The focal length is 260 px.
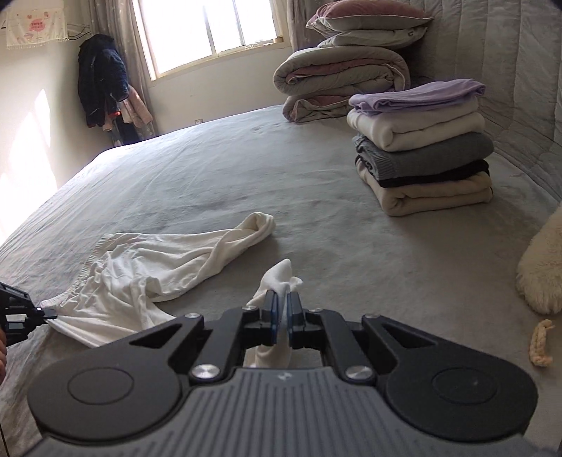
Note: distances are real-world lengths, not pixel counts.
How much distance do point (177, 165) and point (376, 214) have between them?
680 millimetres

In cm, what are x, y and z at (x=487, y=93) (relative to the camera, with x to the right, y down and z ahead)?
(53.6, -36.7, 45.1)

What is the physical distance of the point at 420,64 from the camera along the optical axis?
2.476 feet

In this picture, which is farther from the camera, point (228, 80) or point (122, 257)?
point (228, 80)

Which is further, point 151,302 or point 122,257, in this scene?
point 122,257

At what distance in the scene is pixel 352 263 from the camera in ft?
0.99

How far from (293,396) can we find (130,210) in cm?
66.5

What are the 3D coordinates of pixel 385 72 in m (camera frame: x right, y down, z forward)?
(0.373, -0.581, 0.766)

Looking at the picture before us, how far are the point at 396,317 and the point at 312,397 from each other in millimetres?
210

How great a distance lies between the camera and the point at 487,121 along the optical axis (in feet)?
1.51

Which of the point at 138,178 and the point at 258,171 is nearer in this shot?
the point at 258,171

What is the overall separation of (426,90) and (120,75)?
103.27 inches

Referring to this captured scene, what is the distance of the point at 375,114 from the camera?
314mm

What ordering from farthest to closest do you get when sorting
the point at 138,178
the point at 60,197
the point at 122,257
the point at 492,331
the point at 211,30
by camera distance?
the point at 211,30 > the point at 60,197 > the point at 138,178 > the point at 122,257 > the point at 492,331

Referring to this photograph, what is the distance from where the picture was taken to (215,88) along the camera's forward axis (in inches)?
87.73

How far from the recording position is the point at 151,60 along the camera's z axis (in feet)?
6.76

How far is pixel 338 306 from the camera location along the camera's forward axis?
0.26 meters

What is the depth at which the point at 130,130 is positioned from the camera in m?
2.28

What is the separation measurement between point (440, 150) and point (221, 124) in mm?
1192

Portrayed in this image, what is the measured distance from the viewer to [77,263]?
43.1cm

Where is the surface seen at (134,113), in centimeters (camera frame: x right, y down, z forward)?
(-151.1, -122.0, 214.0)

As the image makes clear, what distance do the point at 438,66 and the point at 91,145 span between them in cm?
290.1

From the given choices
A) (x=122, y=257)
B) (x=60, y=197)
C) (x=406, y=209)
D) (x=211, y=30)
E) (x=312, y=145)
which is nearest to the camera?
(x=406, y=209)
